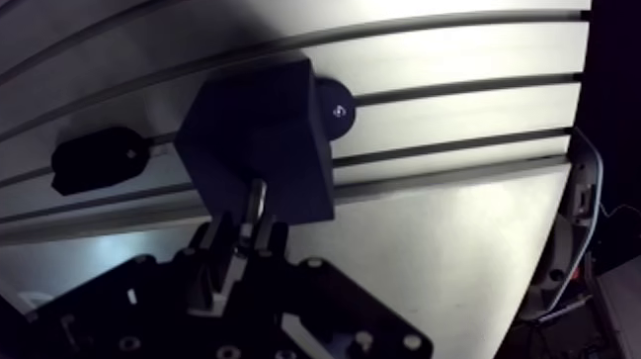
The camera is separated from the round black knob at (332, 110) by 9.4 inches.
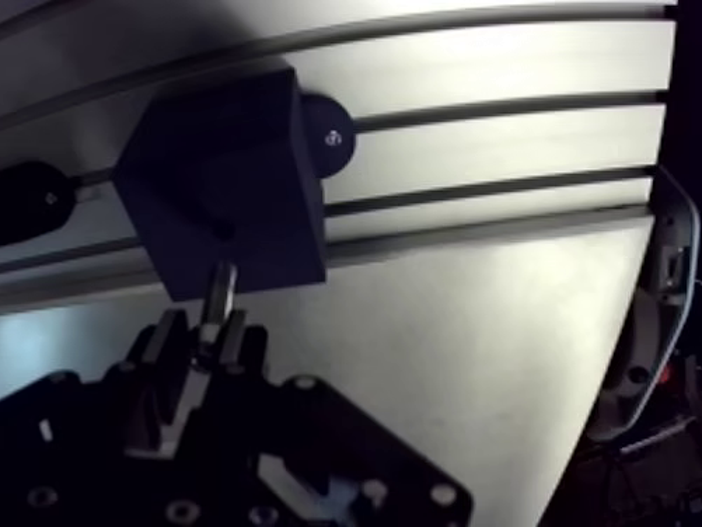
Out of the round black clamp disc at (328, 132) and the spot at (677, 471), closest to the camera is the round black clamp disc at (328, 132).
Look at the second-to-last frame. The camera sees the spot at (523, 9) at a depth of 7.9 inches.
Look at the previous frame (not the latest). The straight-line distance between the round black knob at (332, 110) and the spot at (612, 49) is 56.9 inches.
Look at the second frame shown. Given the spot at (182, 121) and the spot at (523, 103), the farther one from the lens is the spot at (523, 103).
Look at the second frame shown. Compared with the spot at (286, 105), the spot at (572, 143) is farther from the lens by 2.5 inches.
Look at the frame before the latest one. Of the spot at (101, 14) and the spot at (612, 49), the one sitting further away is the spot at (612, 49).
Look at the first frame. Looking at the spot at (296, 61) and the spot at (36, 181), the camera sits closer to the spot at (296, 61).
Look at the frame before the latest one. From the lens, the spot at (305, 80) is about 8.3 inches away.
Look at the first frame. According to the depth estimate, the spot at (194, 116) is 8.2 inches from the camera.
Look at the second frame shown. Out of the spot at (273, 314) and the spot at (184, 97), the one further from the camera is the spot at (273, 314).
